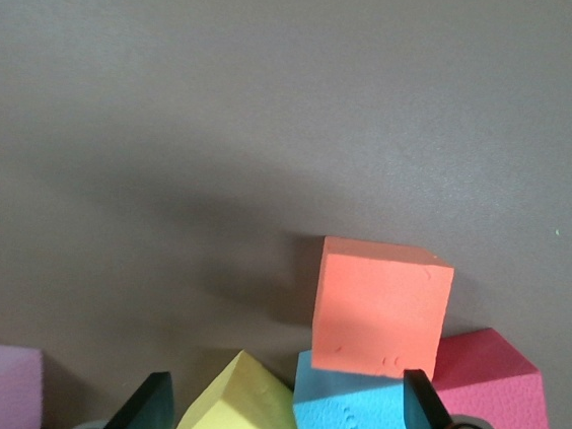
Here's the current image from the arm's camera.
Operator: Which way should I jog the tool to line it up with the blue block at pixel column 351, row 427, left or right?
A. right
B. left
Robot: A
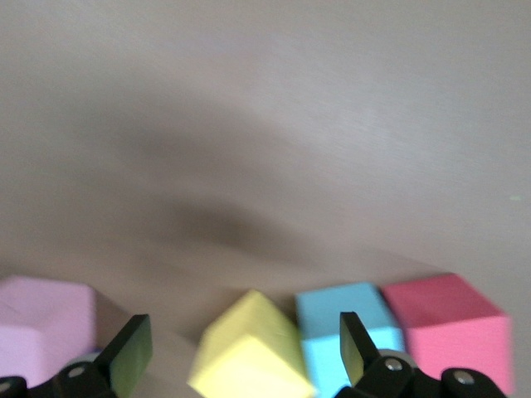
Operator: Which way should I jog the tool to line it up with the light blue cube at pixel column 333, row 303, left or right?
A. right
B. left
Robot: A
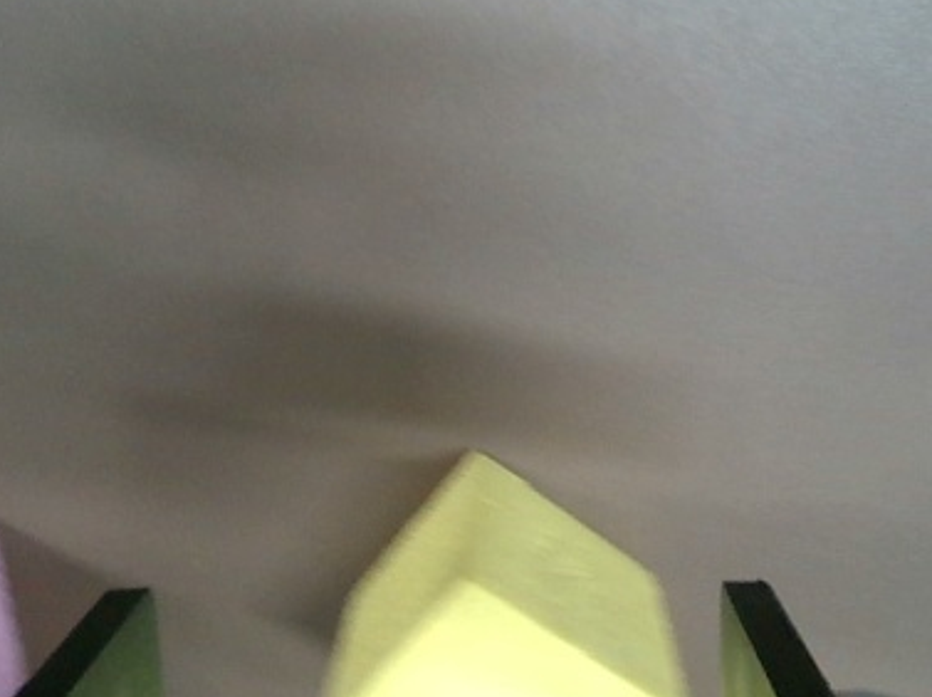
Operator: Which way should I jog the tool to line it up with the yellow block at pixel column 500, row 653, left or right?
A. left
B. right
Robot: B
